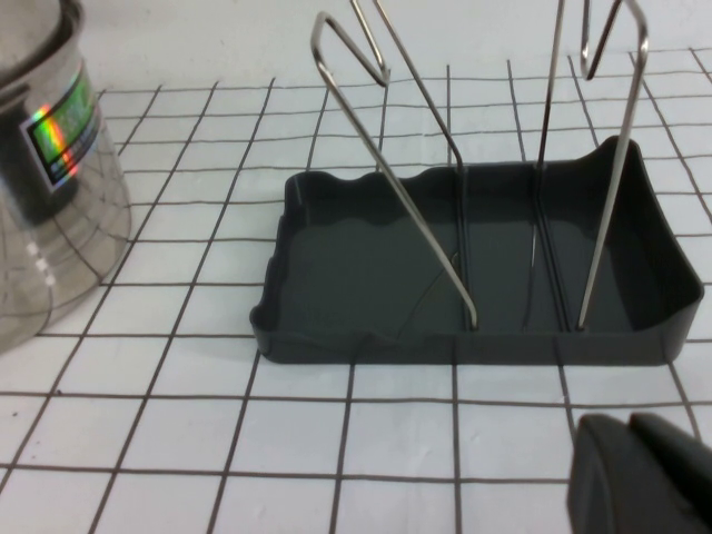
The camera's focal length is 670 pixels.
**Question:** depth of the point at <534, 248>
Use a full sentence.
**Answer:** The point at <534, 248> appears at a camera distance of 38.8 cm.

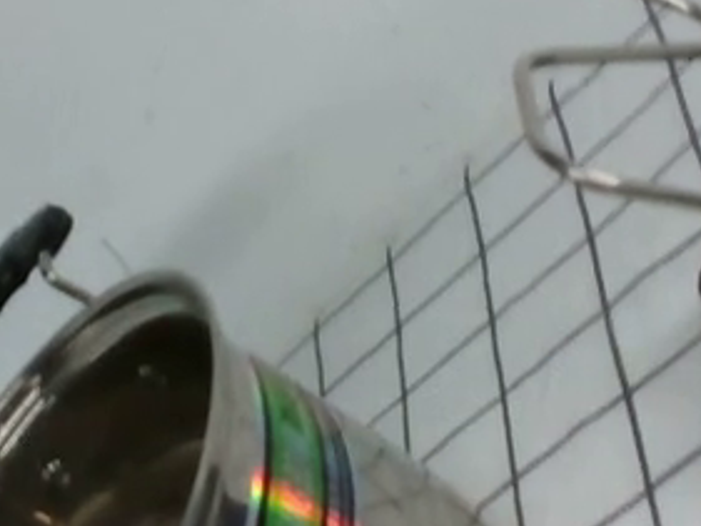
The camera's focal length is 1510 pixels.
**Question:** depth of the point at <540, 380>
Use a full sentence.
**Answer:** The point at <540, 380> appears at a camera distance of 51.7 cm.

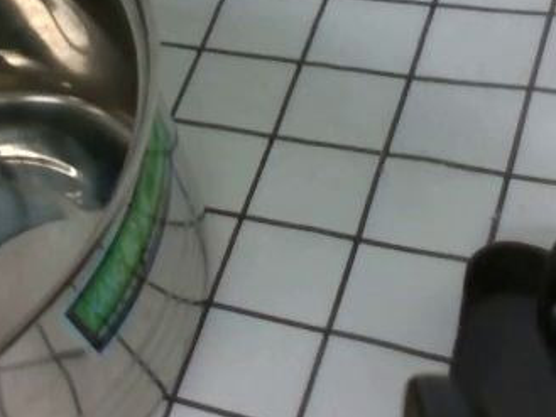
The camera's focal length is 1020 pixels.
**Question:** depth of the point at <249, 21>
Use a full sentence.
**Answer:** The point at <249, 21> appears at a camera distance of 46.6 cm.

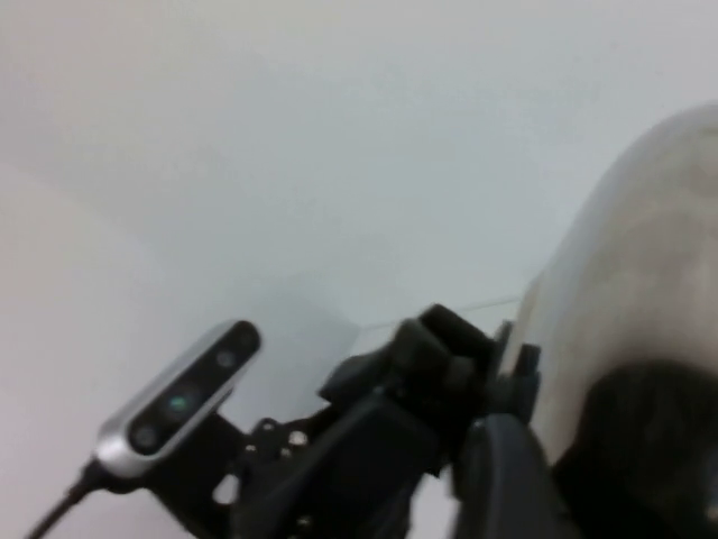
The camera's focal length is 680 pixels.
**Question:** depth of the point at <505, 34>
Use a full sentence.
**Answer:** The point at <505, 34> appears at a camera distance of 51.8 cm.

